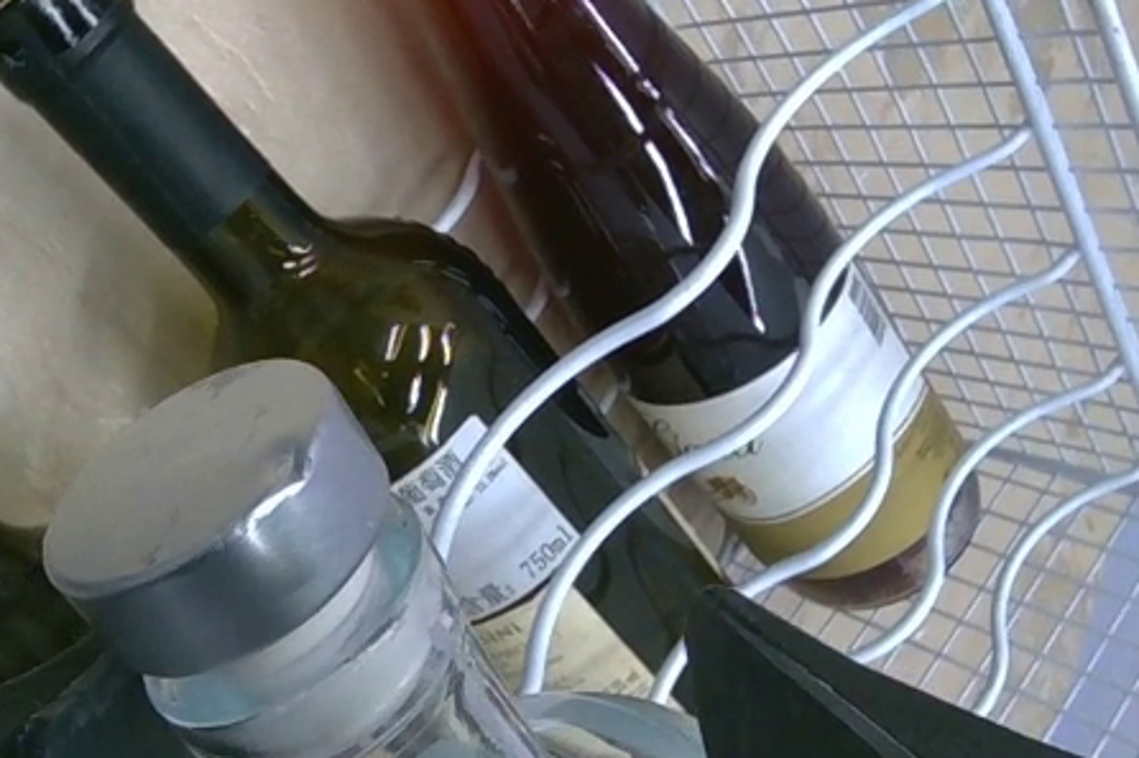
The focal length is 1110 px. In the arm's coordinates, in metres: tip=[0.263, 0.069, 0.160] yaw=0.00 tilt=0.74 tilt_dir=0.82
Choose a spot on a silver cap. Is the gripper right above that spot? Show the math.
Silver cap: at (223, 511)
Spot straight below the gripper: (115, 365)
Offset right in the image ≈ -0.034 m, ignoring height (the point only appears right of the landing spot because of the viewpoint)
Offset up in the image ≈ 0.024 m, ignoring height (the point only appears below the landing spot because of the viewpoint)
Image right, in the arm's axes = (cos(yaw), sin(yaw)) = (cos(0.00), sin(0.00)) = (1.000, 0.000)
Image up, in the arm's axes = (-sin(yaw), cos(yaw)) = (0.000, 1.000)
Move = offset right × image right + offset up × image up = -0.034 × (1.000, 0.000) + 0.024 × (0.000, 1.000) = (-0.034, 0.024) m
Target = tip + move = (0.263, 0.069) + (-0.034, 0.024) = (0.229, 0.093) m
Length of the move = √((-0.034)² + 0.024²) = 0.042 m
Lined up (within 0.02 m)? 0.042 ≥ 0.02, so no
